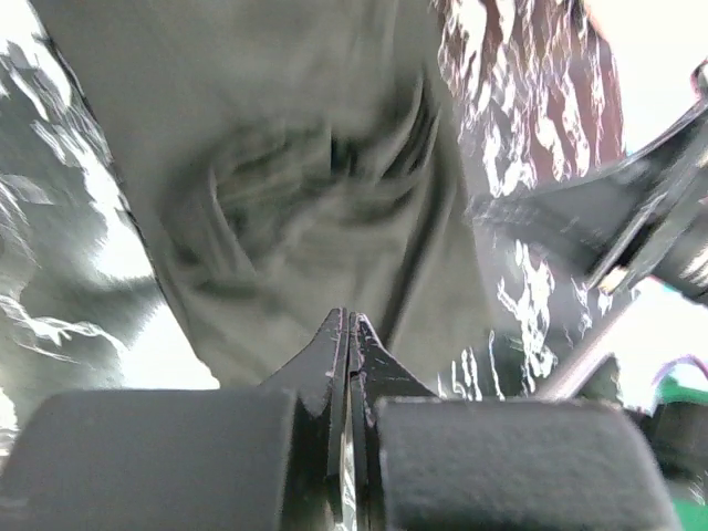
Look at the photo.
Operator: Which is closer to the camera if you compare the surface at [328, 197] and the surface at [136, 106]?
Robot: surface at [136, 106]
Operator: Which is closer to the camera if you compare the surface at [488, 330] and the surface at [645, 163]?
Robot: surface at [645, 163]
Operator: Which is closer to the camera if you compare the surface at [375, 136] and the surface at [3, 147]?
Robot: surface at [3, 147]
